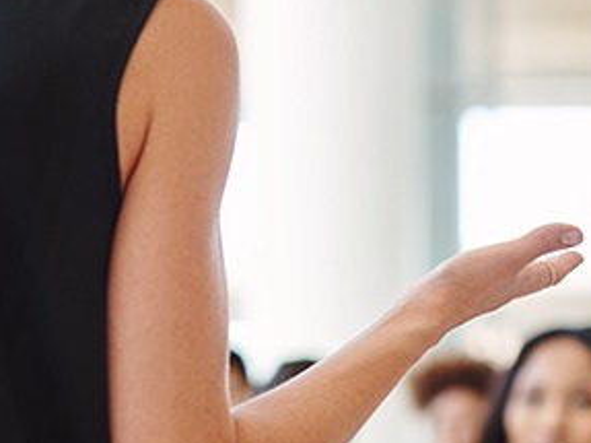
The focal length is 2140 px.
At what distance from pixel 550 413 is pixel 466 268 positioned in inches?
131

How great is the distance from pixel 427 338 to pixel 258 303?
647cm

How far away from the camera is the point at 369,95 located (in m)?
7.67

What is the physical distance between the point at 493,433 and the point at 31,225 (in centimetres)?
350

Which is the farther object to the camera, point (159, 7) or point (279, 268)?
point (279, 268)

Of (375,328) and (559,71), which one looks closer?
(375,328)

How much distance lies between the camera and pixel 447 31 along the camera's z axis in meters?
8.14

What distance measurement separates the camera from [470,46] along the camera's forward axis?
8183 millimetres

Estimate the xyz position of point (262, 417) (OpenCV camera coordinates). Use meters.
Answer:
(-0.02, 0.11, 1.18)

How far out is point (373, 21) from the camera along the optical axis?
7.63 metres

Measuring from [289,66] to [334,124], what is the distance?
260mm

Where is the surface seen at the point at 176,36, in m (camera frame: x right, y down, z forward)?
(-0.06, -0.10, 1.14)

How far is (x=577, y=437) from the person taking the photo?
4471mm

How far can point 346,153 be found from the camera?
759 centimetres

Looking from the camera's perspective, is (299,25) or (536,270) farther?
(299,25)

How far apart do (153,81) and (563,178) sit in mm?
6919

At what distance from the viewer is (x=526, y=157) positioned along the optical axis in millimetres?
8064

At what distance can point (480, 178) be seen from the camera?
807 centimetres

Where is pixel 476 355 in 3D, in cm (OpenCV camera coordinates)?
(56, 41, 658)

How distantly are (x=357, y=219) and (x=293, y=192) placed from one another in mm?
243

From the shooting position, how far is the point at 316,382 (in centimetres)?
121
